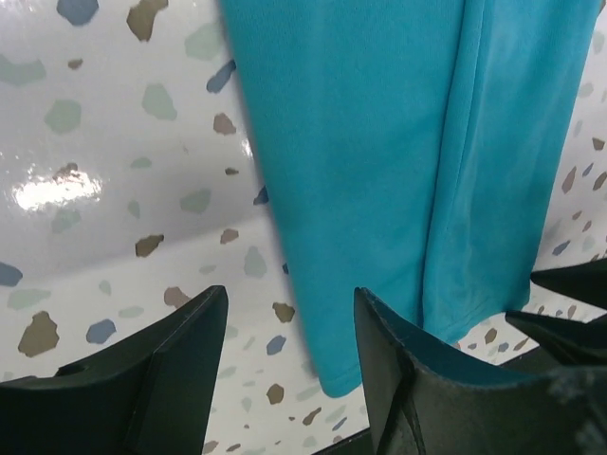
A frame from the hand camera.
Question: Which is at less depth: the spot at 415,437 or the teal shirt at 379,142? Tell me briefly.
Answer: the spot at 415,437

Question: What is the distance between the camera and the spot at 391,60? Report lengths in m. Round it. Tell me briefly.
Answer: The camera is 0.18 m from the spot at 391,60.

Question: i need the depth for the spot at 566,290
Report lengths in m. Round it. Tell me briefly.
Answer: About 0.28 m.

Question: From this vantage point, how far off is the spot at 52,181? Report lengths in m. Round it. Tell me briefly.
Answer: It's about 0.15 m away.

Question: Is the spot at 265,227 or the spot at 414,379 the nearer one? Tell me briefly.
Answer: The nearer one is the spot at 414,379.

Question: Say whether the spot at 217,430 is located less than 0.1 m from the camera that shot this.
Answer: No

